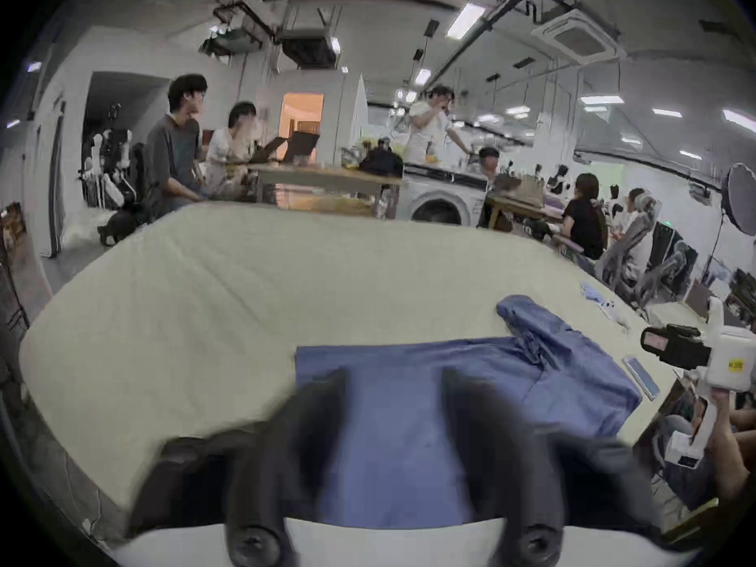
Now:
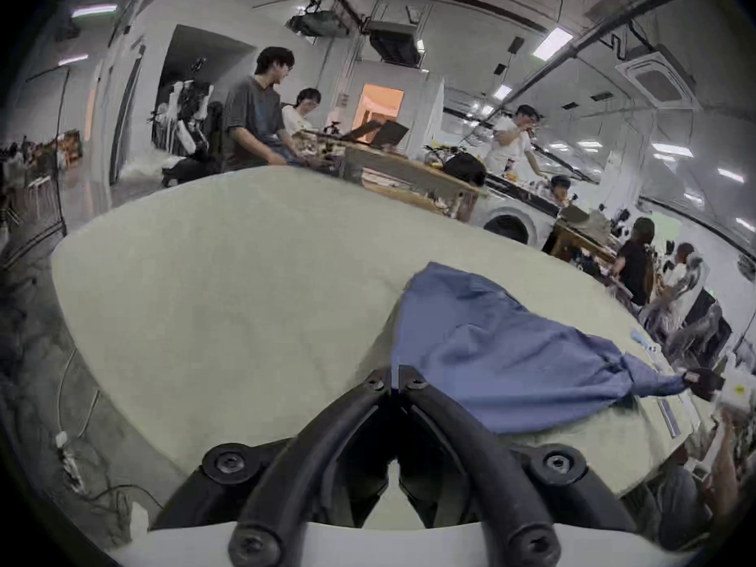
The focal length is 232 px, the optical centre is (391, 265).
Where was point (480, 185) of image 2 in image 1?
[399, 176]
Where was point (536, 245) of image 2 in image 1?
[470, 222]
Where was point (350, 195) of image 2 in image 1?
[262, 222]
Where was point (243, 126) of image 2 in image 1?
[163, 169]
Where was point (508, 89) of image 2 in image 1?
[428, 72]
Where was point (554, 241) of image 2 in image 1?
[489, 214]
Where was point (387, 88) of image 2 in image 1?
[307, 94]
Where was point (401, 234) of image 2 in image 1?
[308, 255]
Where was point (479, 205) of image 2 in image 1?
[403, 196]
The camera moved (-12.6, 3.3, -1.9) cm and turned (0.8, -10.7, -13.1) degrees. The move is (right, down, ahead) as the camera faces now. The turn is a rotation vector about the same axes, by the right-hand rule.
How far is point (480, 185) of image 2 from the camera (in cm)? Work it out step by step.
In image 1: (399, 176)
Lens distortion: too large to triangulate
Depth by eye ≈ 132.4 cm
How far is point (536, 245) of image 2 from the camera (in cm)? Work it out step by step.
In image 1: (470, 222)
Lens distortion: too large to triangulate
Depth by eye ≈ 142.0 cm
